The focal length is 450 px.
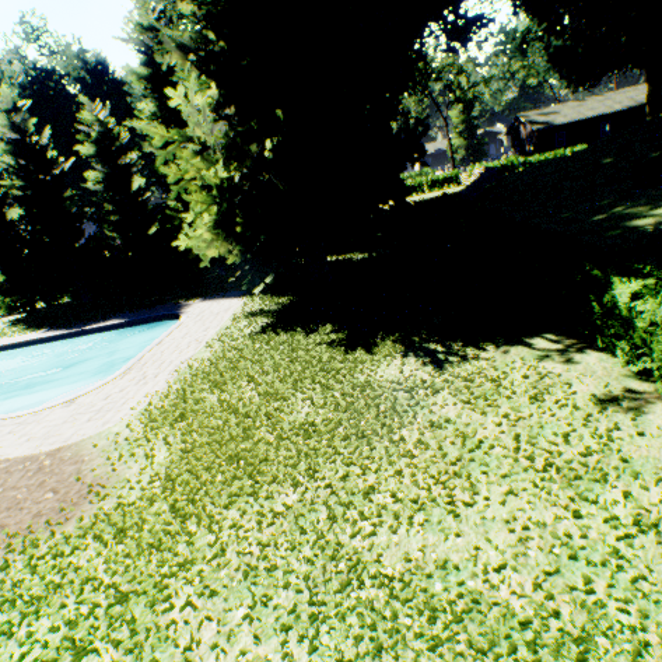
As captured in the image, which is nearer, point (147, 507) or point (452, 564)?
point (452, 564)

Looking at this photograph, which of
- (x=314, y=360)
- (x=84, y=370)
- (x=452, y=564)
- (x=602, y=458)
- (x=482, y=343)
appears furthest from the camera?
(x=84, y=370)

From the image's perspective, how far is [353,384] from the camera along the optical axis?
1063 cm

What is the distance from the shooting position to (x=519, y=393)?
8.75 metres

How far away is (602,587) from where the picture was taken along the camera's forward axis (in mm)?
4919

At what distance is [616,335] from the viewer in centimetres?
945

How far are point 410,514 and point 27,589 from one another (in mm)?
5734

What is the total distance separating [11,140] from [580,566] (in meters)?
35.1

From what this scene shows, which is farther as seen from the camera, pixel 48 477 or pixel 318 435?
pixel 48 477

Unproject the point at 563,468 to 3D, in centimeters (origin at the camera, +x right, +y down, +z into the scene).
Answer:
(337, 200, 665)

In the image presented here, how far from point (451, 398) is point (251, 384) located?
5.35 metres

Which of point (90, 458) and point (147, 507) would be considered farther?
point (90, 458)

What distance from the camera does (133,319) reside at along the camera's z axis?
2277cm

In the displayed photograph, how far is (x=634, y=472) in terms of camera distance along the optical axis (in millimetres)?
6313

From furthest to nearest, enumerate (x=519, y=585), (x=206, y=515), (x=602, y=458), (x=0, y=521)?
(x=0, y=521), (x=206, y=515), (x=602, y=458), (x=519, y=585)

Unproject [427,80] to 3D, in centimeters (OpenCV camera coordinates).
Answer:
(1388, -3622, 6506)

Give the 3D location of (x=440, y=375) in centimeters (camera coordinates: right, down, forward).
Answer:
(244, 101, 1015)

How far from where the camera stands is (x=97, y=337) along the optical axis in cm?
2334

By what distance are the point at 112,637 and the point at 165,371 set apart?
31.2ft

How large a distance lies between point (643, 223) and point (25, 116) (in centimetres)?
3448

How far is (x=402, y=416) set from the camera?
8.88 metres

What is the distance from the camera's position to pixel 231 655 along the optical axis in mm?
4983

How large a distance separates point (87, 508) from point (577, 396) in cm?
922
